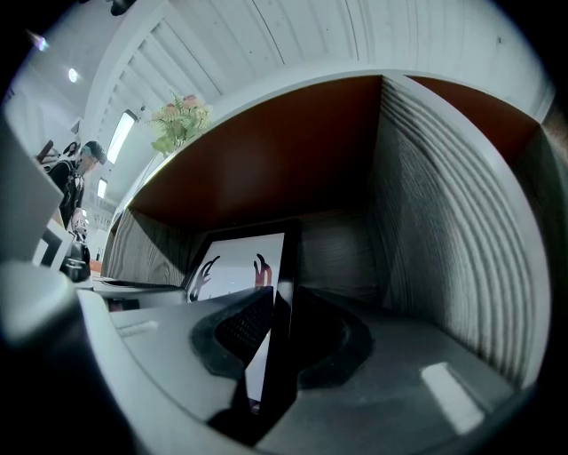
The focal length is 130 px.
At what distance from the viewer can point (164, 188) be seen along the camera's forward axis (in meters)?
0.108

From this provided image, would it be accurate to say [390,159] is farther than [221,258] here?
No

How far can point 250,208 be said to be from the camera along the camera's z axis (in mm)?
152

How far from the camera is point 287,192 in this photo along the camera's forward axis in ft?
0.413

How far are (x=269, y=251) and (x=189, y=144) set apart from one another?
0.393 ft

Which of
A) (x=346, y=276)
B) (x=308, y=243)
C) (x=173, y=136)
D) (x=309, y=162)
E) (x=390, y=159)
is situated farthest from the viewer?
(x=173, y=136)

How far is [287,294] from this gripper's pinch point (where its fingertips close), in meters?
0.022

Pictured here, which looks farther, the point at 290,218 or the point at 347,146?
the point at 290,218

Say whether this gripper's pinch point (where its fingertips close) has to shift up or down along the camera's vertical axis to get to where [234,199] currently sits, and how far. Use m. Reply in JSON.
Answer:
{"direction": "up", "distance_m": 0.077}

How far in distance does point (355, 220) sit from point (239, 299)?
5.42 inches

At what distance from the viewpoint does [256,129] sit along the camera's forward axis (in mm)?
68

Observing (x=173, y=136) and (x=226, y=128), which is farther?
(x=173, y=136)

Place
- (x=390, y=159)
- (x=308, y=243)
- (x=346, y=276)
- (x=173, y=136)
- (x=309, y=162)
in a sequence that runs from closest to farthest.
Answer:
(x=390, y=159), (x=309, y=162), (x=346, y=276), (x=308, y=243), (x=173, y=136)

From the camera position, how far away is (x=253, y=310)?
81 mm

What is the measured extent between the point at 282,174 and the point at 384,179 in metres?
0.074

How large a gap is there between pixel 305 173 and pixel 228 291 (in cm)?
14.3

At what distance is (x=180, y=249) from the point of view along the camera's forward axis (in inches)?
8.21

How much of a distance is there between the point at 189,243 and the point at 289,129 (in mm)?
265

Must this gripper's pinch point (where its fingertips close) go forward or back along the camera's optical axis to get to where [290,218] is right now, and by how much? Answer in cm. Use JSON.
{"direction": "forward", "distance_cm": 6.4}

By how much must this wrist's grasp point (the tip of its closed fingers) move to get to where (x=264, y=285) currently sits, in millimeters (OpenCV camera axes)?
(-13, 11, 21)

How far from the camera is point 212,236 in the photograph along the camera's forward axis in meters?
0.195

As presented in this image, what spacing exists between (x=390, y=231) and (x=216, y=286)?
17.8 centimetres

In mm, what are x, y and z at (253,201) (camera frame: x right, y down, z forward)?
(-33, -22, 139)

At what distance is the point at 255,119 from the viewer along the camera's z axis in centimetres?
6.2

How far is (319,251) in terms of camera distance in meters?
0.145

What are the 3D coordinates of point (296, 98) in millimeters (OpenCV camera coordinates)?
(6, -61, 52)

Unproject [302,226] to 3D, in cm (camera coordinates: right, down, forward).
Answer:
(2.2, 0.5, 16.3)
